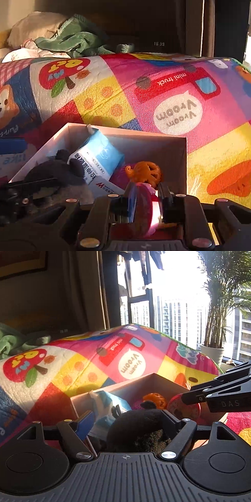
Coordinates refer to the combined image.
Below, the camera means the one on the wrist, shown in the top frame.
lens-to-box located at <179, 153> distance - 26.3 cm
point <52, 35> camera distance - 86.9 cm
more distant: point <95, 119> or point <168, 150> - point <95, 119>
nearer item, point <26, 53> vs point <3, 158> - point <3, 158>
